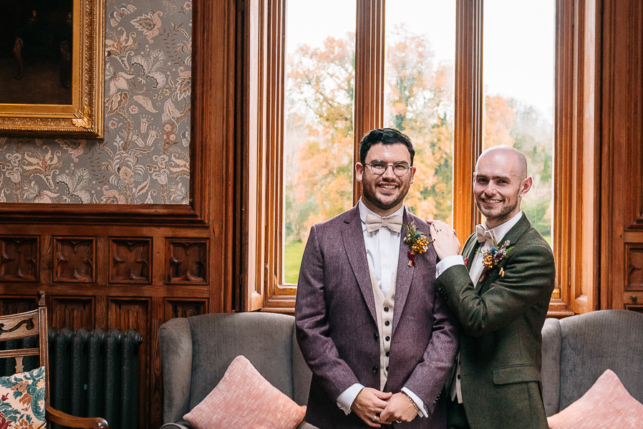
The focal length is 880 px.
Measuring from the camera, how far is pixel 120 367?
449 cm

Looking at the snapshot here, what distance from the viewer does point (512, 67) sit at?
484cm

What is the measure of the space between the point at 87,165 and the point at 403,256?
244cm

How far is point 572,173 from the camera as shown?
4.70 meters

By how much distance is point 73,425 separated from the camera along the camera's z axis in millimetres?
3697

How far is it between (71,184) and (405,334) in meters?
2.56

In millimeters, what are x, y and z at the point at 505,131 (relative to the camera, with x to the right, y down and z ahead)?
(1033, -465, 4826)

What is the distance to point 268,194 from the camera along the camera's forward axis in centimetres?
495

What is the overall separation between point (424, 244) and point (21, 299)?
276 cm

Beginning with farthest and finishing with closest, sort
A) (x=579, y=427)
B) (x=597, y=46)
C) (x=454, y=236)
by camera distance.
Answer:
(x=597, y=46) > (x=579, y=427) > (x=454, y=236)

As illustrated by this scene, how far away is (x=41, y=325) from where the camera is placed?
417cm

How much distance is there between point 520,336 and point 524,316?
0.21 feet

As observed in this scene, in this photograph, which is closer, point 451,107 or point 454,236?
point 454,236

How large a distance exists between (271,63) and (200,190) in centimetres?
88

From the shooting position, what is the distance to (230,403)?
396 centimetres

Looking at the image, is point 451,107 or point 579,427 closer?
point 579,427

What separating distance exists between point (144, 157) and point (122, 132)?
6.7 inches

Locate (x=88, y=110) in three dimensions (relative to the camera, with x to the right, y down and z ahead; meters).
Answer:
(-1.17, -0.53, 4.65)

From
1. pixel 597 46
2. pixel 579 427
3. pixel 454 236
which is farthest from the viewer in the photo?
pixel 597 46

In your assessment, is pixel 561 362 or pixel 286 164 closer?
pixel 561 362

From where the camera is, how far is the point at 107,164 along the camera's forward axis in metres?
4.67

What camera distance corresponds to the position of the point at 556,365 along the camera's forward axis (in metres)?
4.03

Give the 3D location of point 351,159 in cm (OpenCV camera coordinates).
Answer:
(18, -31, 493)
